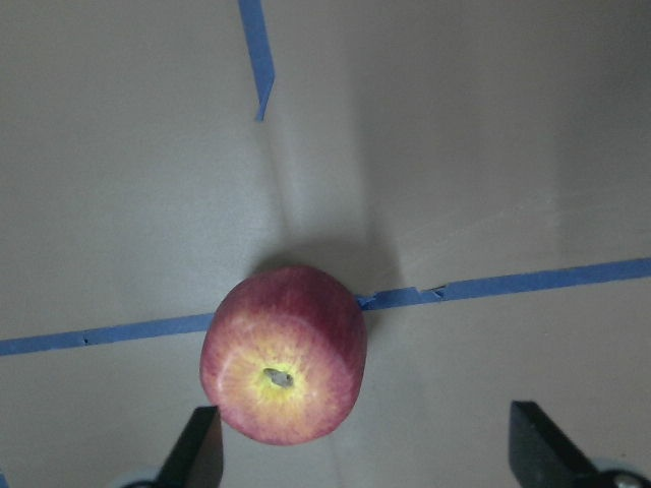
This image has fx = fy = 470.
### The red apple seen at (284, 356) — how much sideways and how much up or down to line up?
2.9 cm to the left and 0.9 cm up in the gripper frame.

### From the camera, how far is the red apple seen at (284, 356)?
Depth: 18.9 cm.

